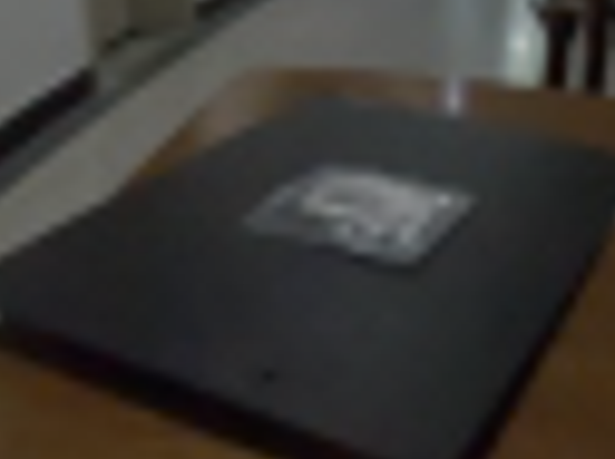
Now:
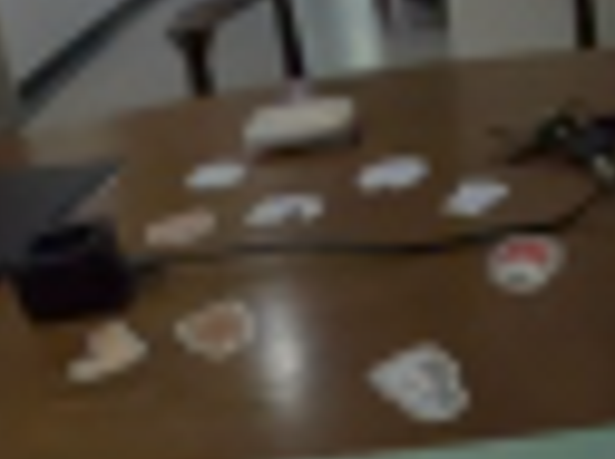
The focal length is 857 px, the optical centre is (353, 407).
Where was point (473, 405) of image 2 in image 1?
out of view
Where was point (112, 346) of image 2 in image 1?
out of view
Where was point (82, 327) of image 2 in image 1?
out of view
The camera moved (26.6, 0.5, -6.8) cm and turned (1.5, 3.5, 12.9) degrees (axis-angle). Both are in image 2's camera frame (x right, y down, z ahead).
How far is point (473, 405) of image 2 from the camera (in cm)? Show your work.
Match in image 1: out of view, so can't triangulate
Depth by eye ≈ 30.0 cm
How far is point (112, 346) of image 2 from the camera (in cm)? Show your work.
Match in image 1: out of view, so can't triangulate
Depth by eye ≈ 37.1 cm
